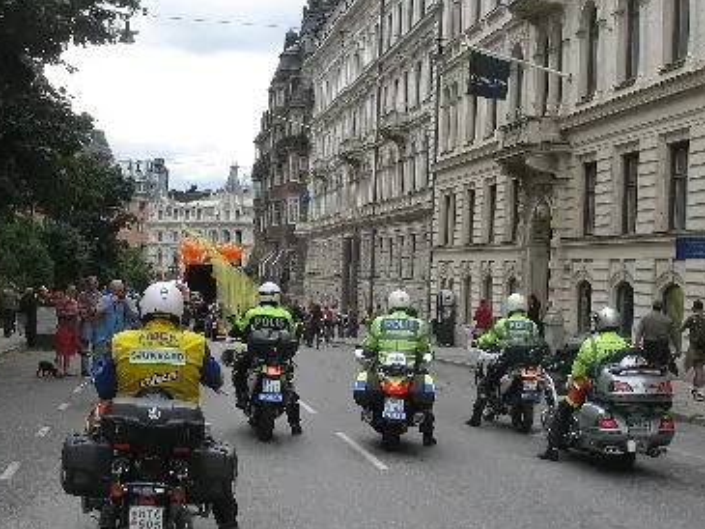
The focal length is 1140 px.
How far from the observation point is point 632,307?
92.6ft

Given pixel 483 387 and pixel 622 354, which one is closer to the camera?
pixel 622 354

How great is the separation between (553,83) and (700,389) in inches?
614

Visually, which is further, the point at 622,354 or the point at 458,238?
the point at 458,238

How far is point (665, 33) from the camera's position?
26.6 metres

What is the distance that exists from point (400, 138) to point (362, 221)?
9.07 metres

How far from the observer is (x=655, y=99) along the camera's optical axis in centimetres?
2667

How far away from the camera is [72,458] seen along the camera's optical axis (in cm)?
693

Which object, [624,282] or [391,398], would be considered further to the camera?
[624,282]

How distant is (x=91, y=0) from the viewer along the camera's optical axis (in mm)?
23134

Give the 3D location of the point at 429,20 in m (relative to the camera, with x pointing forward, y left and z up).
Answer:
(48.56, -3.29, 10.37)

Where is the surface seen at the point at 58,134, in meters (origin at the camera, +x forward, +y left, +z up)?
(22.03, 5.64, 2.50)

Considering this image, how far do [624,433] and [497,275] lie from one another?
27.3 m

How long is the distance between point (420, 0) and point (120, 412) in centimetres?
4635

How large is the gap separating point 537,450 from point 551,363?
1.91m

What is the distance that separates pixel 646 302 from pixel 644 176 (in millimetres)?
3049

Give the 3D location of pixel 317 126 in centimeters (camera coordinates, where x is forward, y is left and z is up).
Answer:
(7867, 238, 950)

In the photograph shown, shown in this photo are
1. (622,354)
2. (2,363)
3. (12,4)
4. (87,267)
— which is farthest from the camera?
(87,267)

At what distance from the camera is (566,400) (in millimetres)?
12342

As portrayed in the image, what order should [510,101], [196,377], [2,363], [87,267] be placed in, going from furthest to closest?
[87,267]
[510,101]
[2,363]
[196,377]

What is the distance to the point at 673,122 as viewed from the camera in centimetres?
2606

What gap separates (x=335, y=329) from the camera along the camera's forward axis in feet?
190

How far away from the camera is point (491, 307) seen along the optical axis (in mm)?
39191
